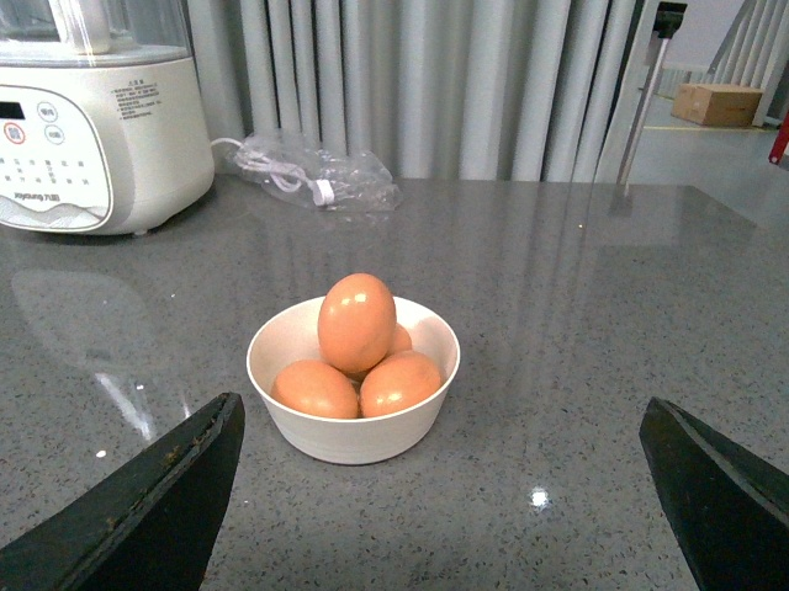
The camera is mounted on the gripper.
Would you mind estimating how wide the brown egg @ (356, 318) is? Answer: It's about 1.6 inches across.
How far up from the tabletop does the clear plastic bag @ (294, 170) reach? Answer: I'd say 2.2 inches.
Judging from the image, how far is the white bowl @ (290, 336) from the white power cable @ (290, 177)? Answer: ~15.2 inches
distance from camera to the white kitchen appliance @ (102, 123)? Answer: About 17.0 inches from the camera.
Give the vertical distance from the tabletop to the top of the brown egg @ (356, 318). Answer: Its top is 3.2 inches up.
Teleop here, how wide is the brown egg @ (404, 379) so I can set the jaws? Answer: Probably around 1.8 inches.
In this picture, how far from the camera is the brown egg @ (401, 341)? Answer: It's about 11.9 inches away.
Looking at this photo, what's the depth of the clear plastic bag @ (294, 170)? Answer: The clear plastic bag @ (294, 170) sits about 25.3 inches away.
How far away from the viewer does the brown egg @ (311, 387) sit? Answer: It's about 10.1 inches away.
